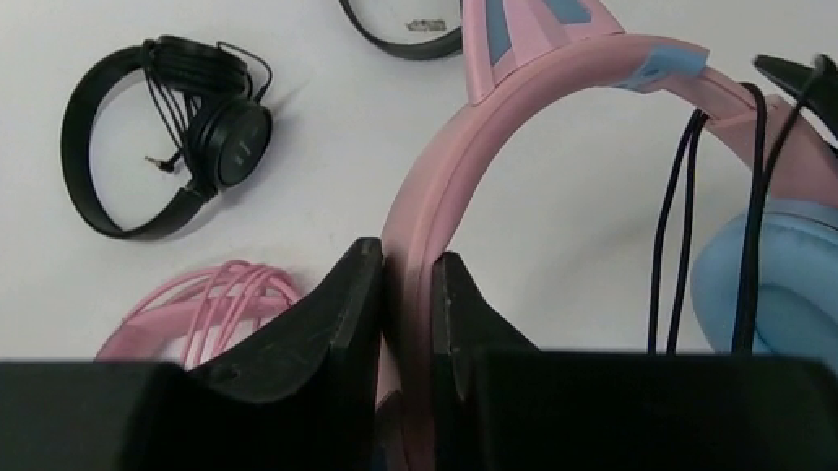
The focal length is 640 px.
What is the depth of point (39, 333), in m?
0.478
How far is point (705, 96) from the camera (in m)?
0.211
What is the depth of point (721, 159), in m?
0.444
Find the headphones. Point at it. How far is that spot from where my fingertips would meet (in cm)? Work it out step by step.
Where the fingertips would meet: at (407, 259), depth ≈ 14.9 cm
Headphones: at (218, 124), depth ≈ 43.5 cm
Ahead = object depth - fingertip depth = 43.5 - 14.9 = 28.6 cm
Right of the fingertips ≈ -14.1 cm
Down from the fingertips ≈ -6.0 cm
Total distance = √(ahead² + right² + down²) = √(28.6² + (-14.1)² + (-6.0)²) = 32.4 cm
